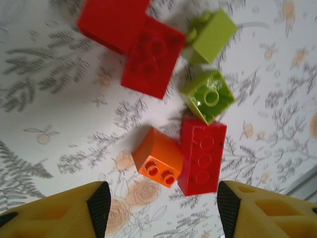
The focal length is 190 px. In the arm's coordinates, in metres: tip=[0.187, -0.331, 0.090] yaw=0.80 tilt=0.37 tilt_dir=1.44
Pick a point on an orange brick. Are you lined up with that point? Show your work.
Orange brick: at (157, 157)
Spot straight below the gripper: (135, 140)
Offset right in the image ≈ 0.011 m
Offset up in the image ≈ -0.007 m
Image right, in the arm's axes = (cos(yaw), sin(yaw)) = (cos(0.80), sin(0.80)) = (0.697, 0.717)
Image up, in the arm's axes = (-sin(yaw), cos(yaw)) = (-0.717, 0.697)
Move = offset right × image right + offset up × image up = 0.011 × (0.697, 0.717) + (-0.007) × (-0.717, 0.697) = (0.013, 0.003) m
New position = tip + move = (0.187, -0.331) + (0.013, 0.003) = (0.200, -0.328) m
Length of the move = √(0.013² + 0.003²) = 0.013 m
Lined up (within 0.02 m)? 0.013 < 0.02, so yes
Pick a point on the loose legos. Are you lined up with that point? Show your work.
Loose legos: at (208, 94)
Spot straight below the gripper: (135, 140)
Offset right in the image ≈ 0.056 m
Offset up in the image ≈ 0.038 m
Image right, in the arm's axes = (cos(yaw), sin(yaw)) = (cos(0.80), sin(0.80)) = (0.697, 0.717)
Image up, in the arm's axes = (-sin(yaw), cos(yaw)) = (-0.717, 0.697)
Move = offset right × image right + offset up × image up = 0.056 × (0.697, 0.717) + 0.038 × (-0.717, 0.697) = (0.012, 0.067) m
New position = tip + move = (0.187, -0.331) + (0.012, 0.067) = (0.199, -0.264) m
Length of the move = √(0.012² + 0.067²) = 0.068 m
Lined up (within 0.02 m)? 0.068 ≥ 0.02, so no
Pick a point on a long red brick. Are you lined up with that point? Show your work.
Long red brick: at (201, 154)
Spot straight below the gripper: (135, 140)
Offset right in the image ≈ 0.051 m
Offset up in the image ≈ -0.012 m
Image right, in the arm's axes = (cos(yaw), sin(yaw)) = (cos(0.80), sin(0.80)) = (0.697, 0.717)
Image up, in the arm's axes = (-sin(yaw), cos(yaw)) = (-0.717, 0.697)
Move = offset right × image right + offset up × image up = 0.051 × (0.697, 0.717) + (-0.012) × (-0.717, 0.697) = (0.044, 0.028) m
New position = tip + move = (0.187, -0.331) + (0.044, 0.028) = (0.231, -0.303) m
Length of the move = √(0.044² + 0.028²) = 0.052 m
Lined up (within 0.02 m)? 0.052 ≥ 0.02, so no
